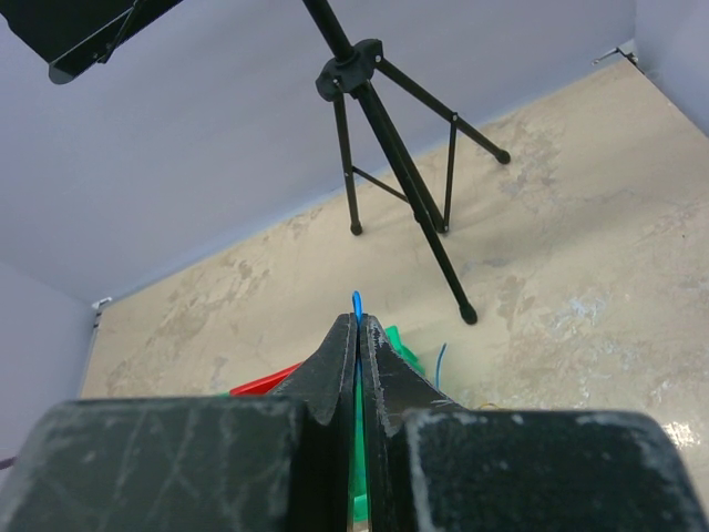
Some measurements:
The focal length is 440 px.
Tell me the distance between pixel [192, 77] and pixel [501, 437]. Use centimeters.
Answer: Close to 72.1 cm.
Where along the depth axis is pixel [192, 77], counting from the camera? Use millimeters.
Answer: Roughly 633 mm.
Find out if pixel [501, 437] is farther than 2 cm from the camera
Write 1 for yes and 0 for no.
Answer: 1
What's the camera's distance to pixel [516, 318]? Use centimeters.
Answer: About 52.2 cm.
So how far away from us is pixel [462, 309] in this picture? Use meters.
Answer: Looks like 0.533 m.
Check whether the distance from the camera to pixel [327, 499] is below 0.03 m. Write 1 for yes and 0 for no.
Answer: 0
